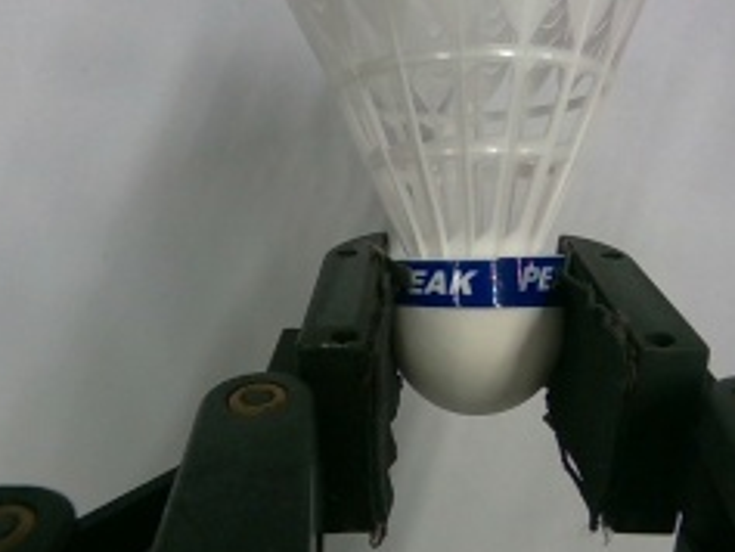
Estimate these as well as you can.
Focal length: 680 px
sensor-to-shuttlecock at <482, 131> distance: 3.2 in.
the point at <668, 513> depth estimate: 3.0 in.
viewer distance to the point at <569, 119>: 3.2 in.
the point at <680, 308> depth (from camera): 6.2 in.
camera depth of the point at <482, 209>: 3.3 in.
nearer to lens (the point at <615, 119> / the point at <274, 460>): The point at <274, 460>.
